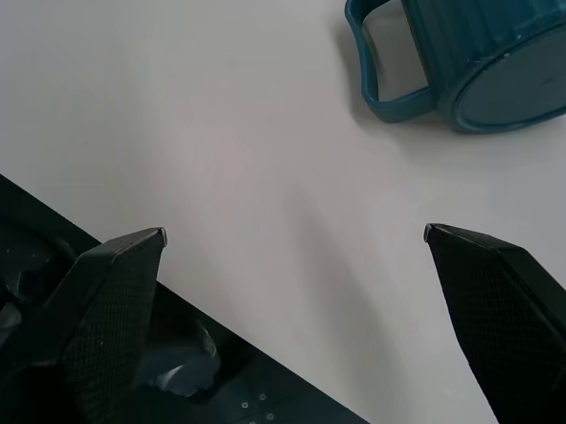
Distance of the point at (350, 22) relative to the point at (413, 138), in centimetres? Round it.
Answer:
Roughly 7 centimetres.
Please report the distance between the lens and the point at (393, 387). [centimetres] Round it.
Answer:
Somewhere near 14 centimetres.
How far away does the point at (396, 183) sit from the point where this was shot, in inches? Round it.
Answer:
About 7 inches from the camera.
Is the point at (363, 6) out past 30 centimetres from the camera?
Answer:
No.
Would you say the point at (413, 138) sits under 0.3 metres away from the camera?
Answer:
Yes.
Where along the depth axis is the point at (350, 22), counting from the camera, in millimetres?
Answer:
I'd estimate 188 millimetres.
